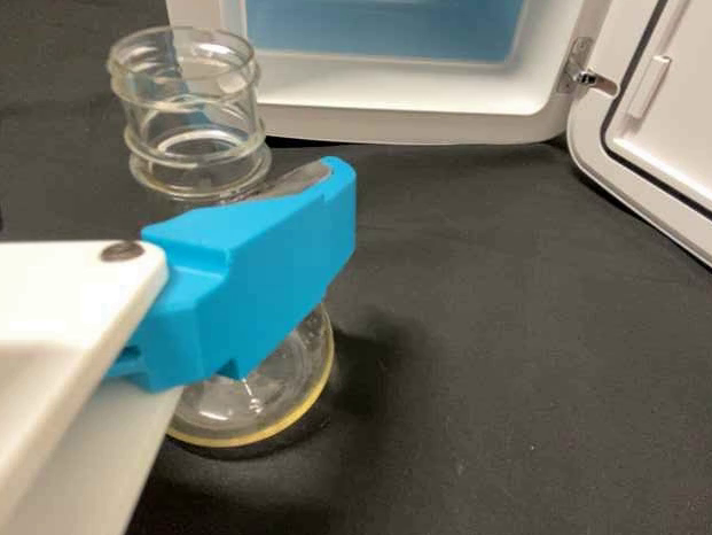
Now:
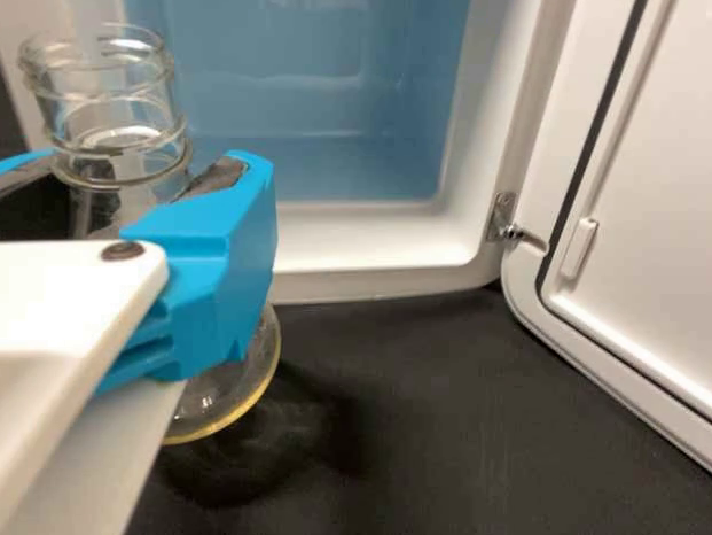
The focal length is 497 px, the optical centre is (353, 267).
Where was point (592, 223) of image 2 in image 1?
[665, 59]
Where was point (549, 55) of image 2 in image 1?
out of view
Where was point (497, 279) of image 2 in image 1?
[562, 132]
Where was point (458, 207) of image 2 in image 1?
[530, 61]
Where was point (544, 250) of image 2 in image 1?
[614, 93]
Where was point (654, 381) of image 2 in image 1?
[701, 212]
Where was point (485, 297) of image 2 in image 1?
[549, 151]
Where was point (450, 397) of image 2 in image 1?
[508, 222]
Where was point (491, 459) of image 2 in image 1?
[542, 267]
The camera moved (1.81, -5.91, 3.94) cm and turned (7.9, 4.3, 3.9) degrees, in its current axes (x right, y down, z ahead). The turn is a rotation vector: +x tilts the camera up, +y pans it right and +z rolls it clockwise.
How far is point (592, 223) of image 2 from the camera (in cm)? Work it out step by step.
Same point in image 1: (665, 59)
Lens distortion: small
With the camera's turn undone = (665, 59) rotated by (-7.9, -4.3, -3.9) degrees = (591, 125)
Parallax in y = 125 - 223 = -98 px
Pixels from centre = 125 - 267 = -142 px
Depth = (focal length × move down - pixels from centre × move ahead) / parallax = (497 × (-5.91) - (-142) × 3.94) / (-98) = (-2937.27 - (-559.48)) / (-98) = -2377.79 / (-98) = 24.3 cm
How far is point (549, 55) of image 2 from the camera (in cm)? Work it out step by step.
Same point in image 1: out of view, so can't triangulate
Estimated depth ≈ 24.5 cm
